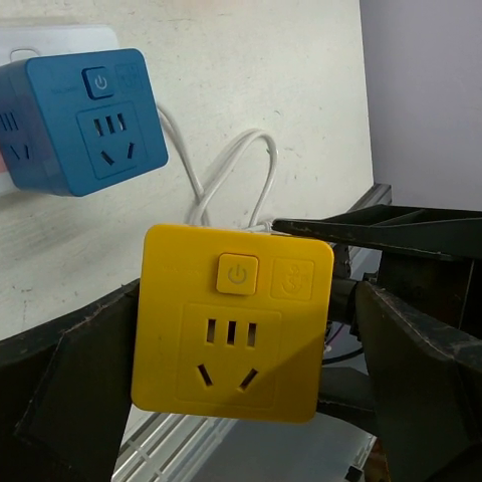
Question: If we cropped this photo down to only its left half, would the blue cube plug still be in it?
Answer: yes

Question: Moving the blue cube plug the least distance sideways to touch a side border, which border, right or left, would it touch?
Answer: left

